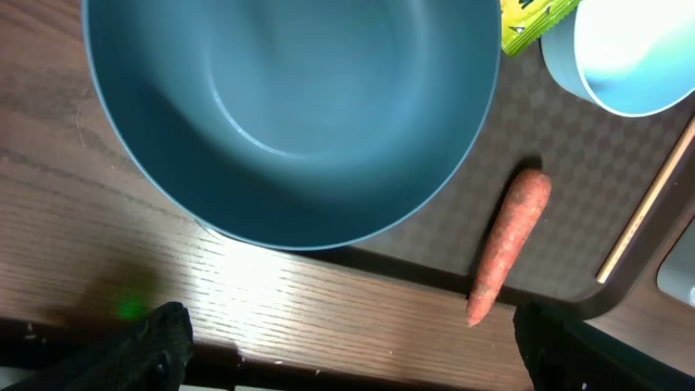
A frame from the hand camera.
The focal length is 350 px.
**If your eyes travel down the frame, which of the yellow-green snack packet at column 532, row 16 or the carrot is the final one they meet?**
the carrot

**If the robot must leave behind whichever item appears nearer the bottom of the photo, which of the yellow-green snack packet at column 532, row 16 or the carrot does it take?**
the yellow-green snack packet

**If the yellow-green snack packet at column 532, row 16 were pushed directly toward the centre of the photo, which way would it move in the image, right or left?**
left

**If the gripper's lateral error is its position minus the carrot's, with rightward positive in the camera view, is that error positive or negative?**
negative

